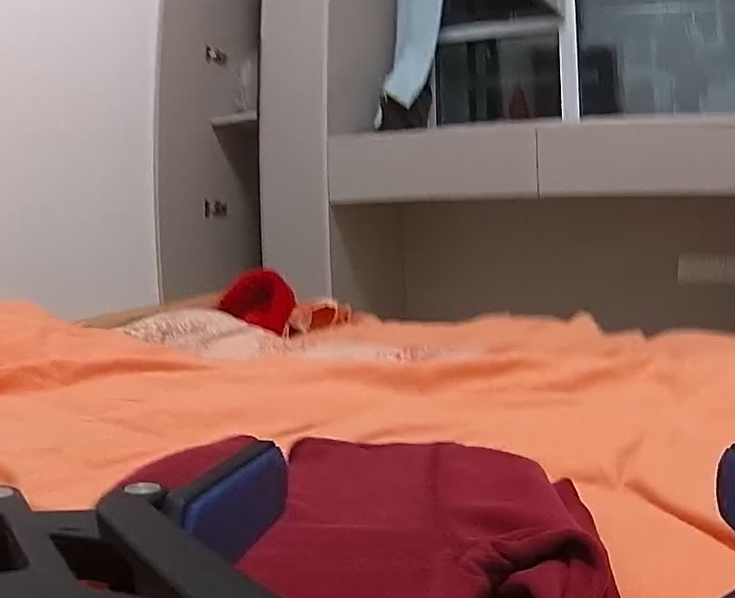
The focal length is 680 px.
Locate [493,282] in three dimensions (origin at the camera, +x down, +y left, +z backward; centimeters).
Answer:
(-6.3, -46.9, -249.5)

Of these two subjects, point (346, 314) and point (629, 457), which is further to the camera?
point (346, 314)

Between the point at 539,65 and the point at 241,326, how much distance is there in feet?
6.20

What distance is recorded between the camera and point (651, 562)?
0.30 meters

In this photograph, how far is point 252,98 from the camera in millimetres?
2537

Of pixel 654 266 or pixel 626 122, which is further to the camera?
pixel 654 266

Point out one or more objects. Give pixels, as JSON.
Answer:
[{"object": "garment", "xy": [423, 528]}]

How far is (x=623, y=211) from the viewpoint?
2.23 m

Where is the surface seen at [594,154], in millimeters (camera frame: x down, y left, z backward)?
(-408, -627, -1784)

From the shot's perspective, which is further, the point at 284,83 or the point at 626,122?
the point at 284,83

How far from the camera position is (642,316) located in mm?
2242

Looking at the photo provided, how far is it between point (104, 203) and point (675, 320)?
1.99m

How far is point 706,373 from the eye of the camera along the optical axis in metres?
0.61

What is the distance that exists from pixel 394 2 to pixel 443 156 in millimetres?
891

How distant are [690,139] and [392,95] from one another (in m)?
1.01

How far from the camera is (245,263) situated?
2654mm

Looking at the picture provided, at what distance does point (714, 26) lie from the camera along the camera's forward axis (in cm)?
228.9

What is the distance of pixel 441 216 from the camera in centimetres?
255.3
